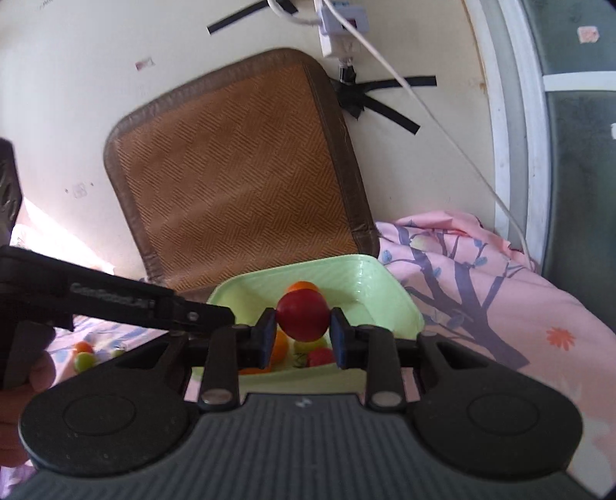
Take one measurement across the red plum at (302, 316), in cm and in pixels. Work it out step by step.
Physical size ~ 2.7 cm
Opposite edges: (302, 289), (302, 341)
Size in pixels = 341 - 289 = 52 px
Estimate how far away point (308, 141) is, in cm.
38.1
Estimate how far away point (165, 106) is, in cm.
36.4
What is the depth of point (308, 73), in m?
0.35
